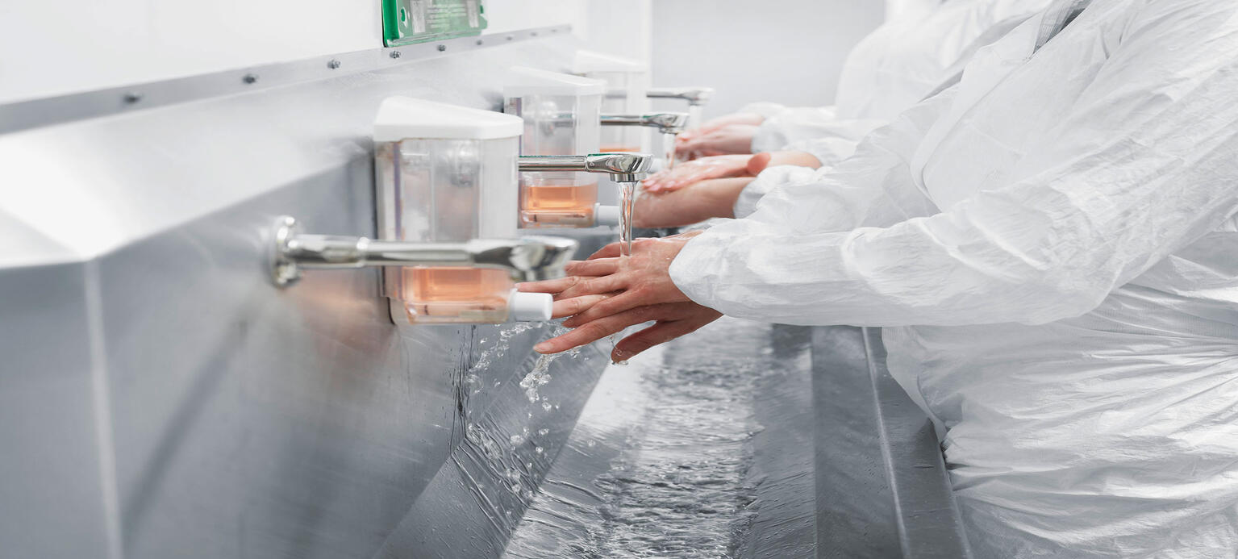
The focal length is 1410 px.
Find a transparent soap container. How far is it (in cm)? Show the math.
Location: (448, 206)
Edge pixels: (431, 102), (468, 323)
Size in the image = √((468 - 431)² + (323 - 102)²) = 224 px
Real size ≈ 18.9 cm
Depth = focal length × real size / size in the image = 1410 × 18.9 / 224 = 119.0 cm
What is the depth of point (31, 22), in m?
0.949
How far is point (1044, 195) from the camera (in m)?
1.237
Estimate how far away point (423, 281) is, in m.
1.210
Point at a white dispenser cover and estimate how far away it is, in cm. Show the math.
Location: (441, 122)
Edge pixels: (374, 118), (524, 125)
Size in the image = √((524 - 374)² + (125 - 118)²) = 150 px
Real size ≈ 12.5 cm
Depth = focal length × real size / size in the image = 1410 × 12.5 / 150 = 117.5 cm
